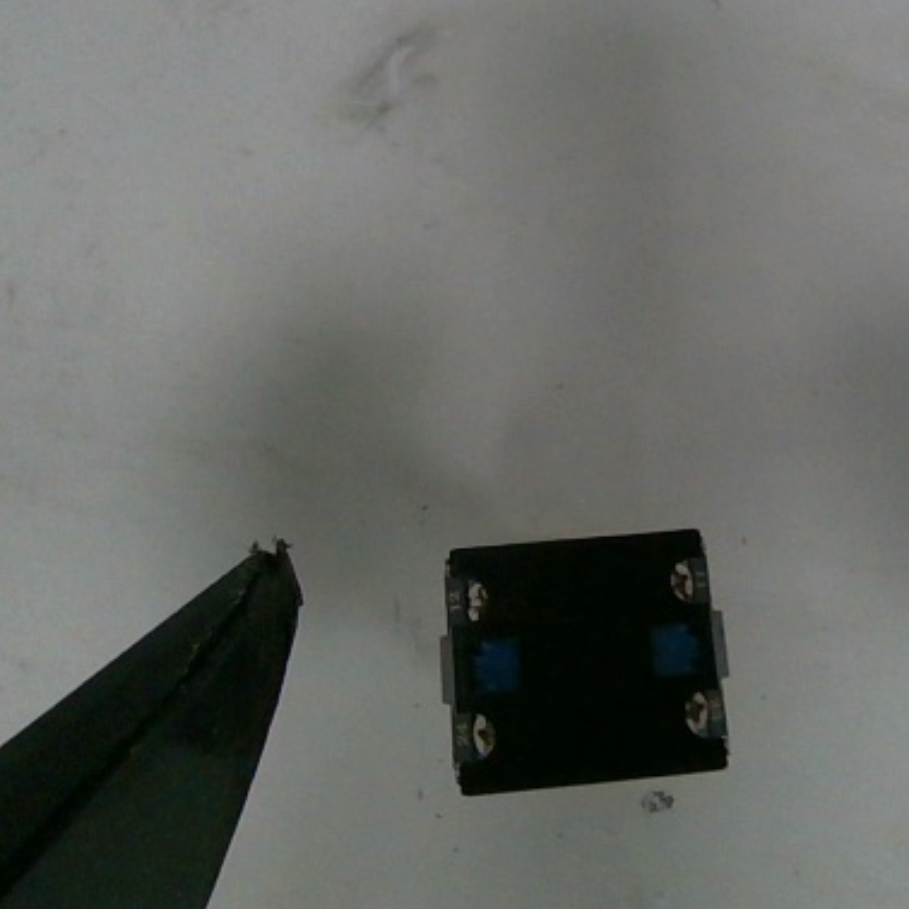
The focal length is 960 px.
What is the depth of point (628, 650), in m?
0.117
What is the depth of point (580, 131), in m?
0.220
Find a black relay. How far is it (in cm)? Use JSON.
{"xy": [587, 660], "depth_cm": 11.6}
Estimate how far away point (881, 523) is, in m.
0.195
